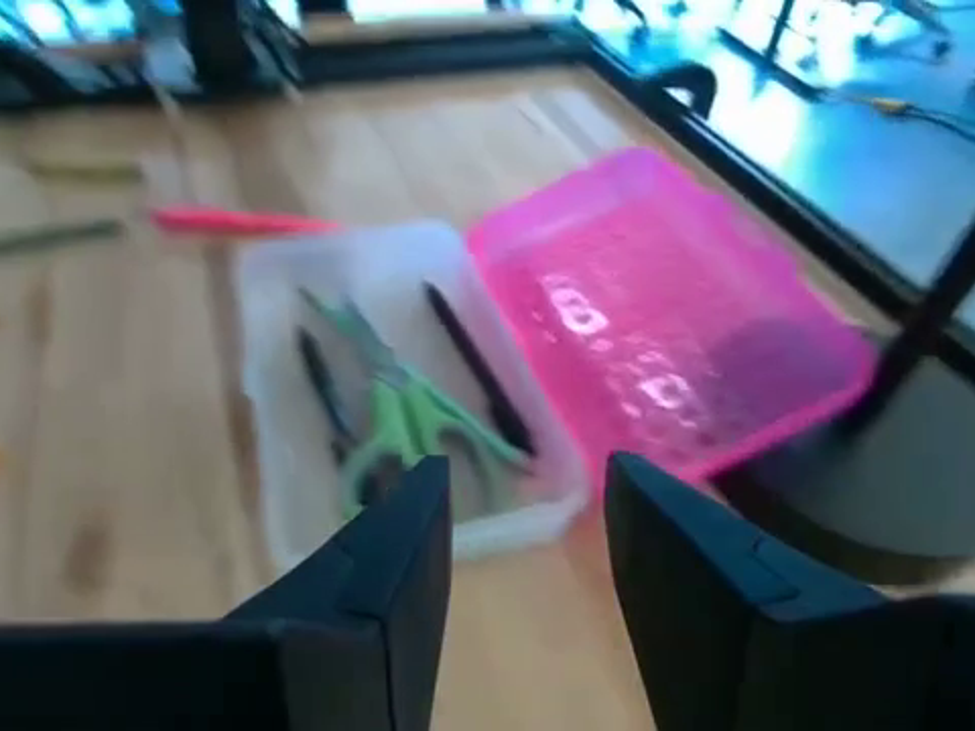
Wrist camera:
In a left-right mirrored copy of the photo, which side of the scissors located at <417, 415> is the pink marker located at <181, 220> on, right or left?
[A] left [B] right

[B]

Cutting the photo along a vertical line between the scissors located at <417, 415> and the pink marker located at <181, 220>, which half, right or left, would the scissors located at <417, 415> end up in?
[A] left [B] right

[B]

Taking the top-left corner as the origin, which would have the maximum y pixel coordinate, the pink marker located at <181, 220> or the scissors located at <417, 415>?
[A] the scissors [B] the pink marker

[A]

